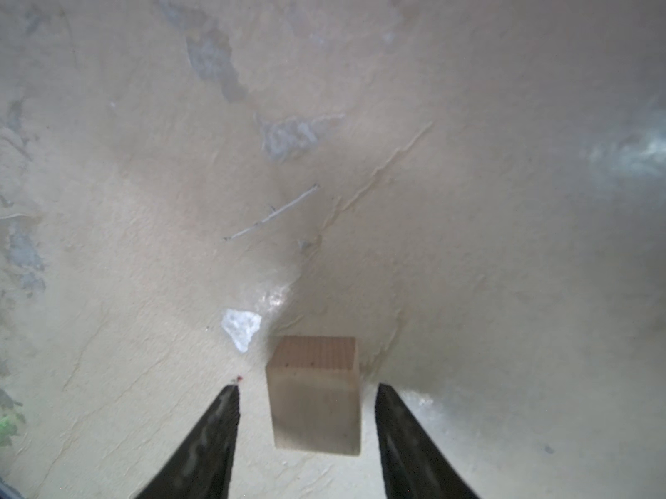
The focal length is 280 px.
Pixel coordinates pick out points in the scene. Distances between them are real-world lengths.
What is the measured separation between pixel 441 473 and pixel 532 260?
0.063m

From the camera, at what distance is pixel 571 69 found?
0.081 meters

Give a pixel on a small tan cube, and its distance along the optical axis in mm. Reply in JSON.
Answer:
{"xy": [312, 395], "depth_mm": 93}

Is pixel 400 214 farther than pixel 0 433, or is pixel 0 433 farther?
pixel 0 433

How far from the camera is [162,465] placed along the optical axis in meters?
0.132

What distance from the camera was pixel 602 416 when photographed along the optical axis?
10.0cm

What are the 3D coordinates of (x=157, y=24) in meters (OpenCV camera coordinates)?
(-0.060, -0.072, 0.090)

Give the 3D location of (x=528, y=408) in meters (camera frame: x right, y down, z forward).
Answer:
(0.066, 0.050, 0.103)

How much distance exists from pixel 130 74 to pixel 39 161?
0.187ft

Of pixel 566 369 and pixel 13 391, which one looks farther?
pixel 13 391

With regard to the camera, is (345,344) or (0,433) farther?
(0,433)

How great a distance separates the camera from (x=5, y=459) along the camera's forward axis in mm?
149

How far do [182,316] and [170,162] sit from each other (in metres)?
0.058

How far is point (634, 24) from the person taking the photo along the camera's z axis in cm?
7.8

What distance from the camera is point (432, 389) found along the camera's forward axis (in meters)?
0.106

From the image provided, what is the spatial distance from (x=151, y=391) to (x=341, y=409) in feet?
0.302

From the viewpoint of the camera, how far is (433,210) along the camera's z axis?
93mm

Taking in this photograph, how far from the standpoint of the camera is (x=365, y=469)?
11.7 centimetres
